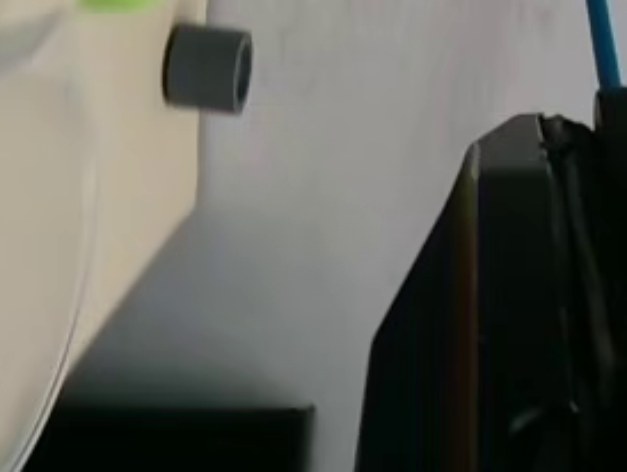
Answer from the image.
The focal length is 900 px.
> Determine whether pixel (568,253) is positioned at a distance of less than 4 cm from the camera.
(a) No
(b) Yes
a
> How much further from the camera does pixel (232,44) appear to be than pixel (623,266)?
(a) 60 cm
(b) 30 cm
a
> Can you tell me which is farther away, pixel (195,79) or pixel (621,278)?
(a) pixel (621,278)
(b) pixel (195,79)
b
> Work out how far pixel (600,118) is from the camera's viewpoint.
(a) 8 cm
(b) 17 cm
a
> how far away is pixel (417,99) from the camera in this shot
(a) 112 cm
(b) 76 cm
b
